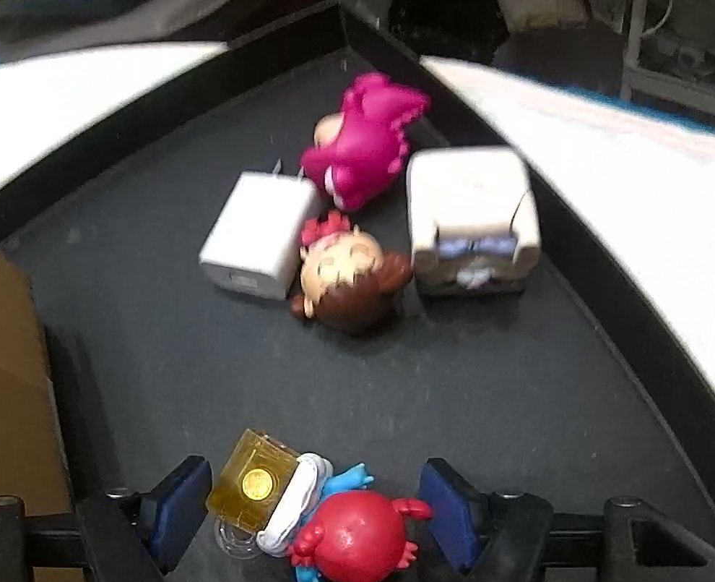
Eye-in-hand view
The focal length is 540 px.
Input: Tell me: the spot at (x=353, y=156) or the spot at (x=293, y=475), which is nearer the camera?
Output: The spot at (x=293, y=475).
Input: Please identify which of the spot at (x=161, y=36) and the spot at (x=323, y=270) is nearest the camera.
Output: The spot at (x=323, y=270).
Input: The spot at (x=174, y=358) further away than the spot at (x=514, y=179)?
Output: Yes.
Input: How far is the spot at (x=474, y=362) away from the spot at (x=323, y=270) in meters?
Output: 0.060 m.
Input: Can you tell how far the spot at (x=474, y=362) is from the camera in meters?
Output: 0.180 m.
